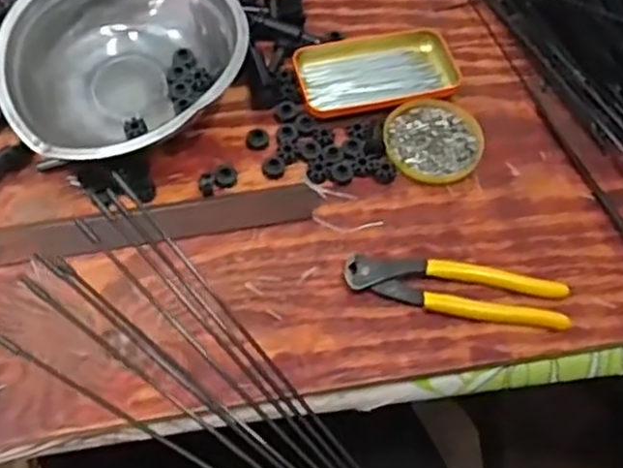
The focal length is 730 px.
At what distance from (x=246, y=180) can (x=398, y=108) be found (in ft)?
0.516

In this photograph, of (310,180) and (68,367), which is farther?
(310,180)

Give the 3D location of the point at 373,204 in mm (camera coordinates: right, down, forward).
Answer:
(51, -25, 611)

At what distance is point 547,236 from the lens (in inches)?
24.20

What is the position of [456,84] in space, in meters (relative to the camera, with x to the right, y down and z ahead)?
(0.132, -0.137, 0.669)

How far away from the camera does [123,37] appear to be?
651 mm

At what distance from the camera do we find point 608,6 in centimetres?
71.1

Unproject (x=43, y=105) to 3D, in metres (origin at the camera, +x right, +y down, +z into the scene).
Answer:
(-0.227, -0.109, 0.603)

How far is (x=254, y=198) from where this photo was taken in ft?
1.960

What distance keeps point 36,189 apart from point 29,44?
0.120 m

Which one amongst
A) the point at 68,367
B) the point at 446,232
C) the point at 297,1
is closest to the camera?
the point at 68,367

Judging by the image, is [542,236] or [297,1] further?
[297,1]

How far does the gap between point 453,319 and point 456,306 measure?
0.010 metres

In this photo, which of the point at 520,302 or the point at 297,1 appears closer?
the point at 520,302

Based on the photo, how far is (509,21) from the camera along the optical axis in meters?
0.720

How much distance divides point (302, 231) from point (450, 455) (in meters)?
0.832

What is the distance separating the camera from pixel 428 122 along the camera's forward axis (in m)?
0.658

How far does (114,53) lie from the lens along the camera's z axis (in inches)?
25.01

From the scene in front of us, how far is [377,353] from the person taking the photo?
54.5cm

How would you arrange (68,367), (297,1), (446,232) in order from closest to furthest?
(68,367)
(446,232)
(297,1)

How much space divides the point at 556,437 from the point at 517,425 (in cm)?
6.8

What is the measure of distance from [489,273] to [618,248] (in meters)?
0.123

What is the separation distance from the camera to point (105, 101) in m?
0.631
